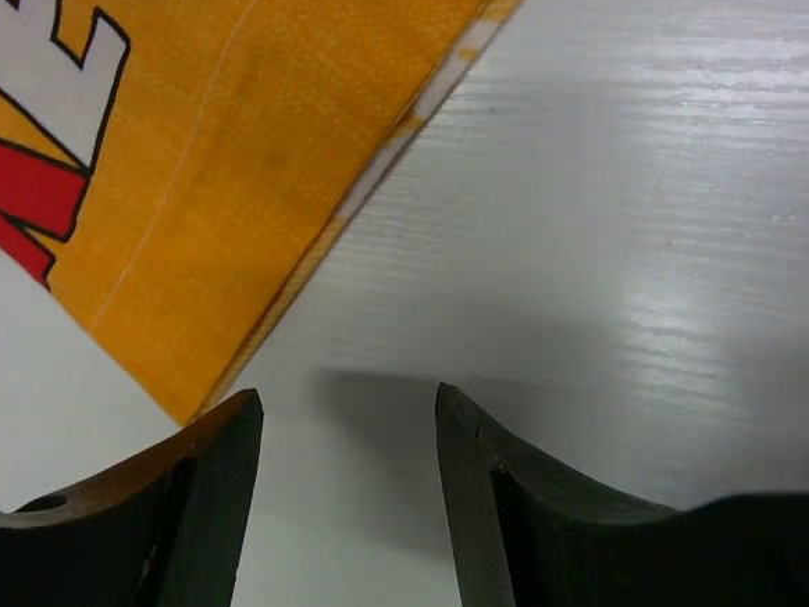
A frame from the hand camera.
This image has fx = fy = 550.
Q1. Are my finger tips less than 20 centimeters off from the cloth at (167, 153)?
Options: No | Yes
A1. Yes

